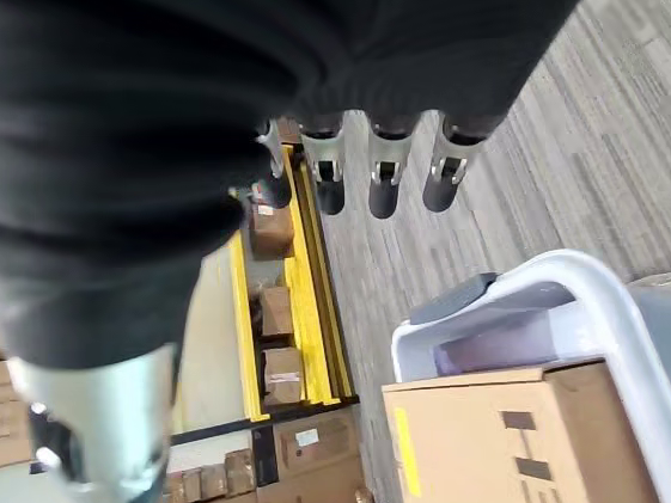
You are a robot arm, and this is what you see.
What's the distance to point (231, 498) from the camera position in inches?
about 68.6 in
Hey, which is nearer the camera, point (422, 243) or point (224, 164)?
point (224, 164)
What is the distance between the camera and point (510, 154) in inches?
about 39.4 in
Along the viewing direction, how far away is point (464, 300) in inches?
about 16.8 in
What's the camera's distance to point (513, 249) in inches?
about 39.8 in
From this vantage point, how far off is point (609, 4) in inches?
about 29.4 in
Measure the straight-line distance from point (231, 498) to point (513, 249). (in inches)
about 66.5 in
